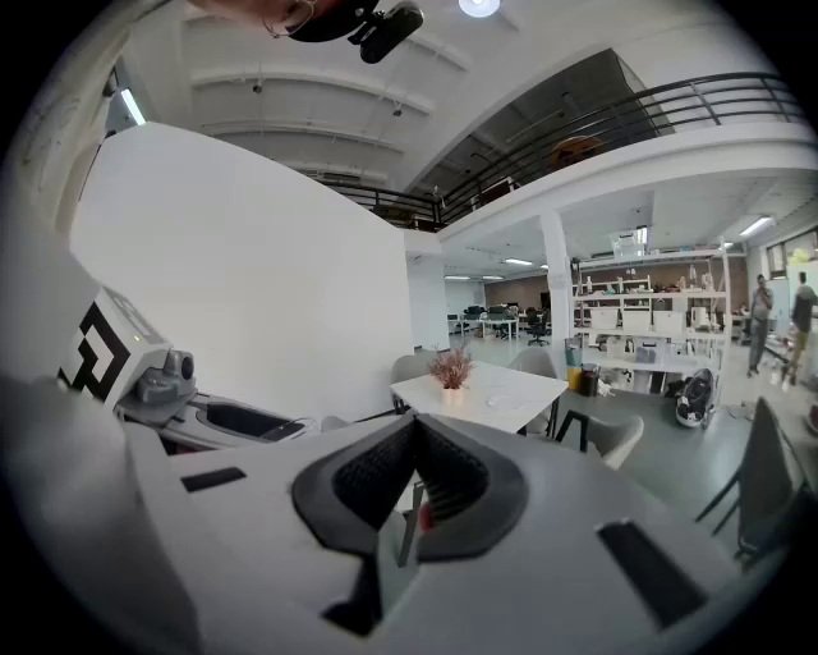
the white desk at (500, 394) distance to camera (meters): 0.83
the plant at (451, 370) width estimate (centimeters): 16
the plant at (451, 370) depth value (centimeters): 76
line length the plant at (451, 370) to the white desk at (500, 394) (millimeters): 294
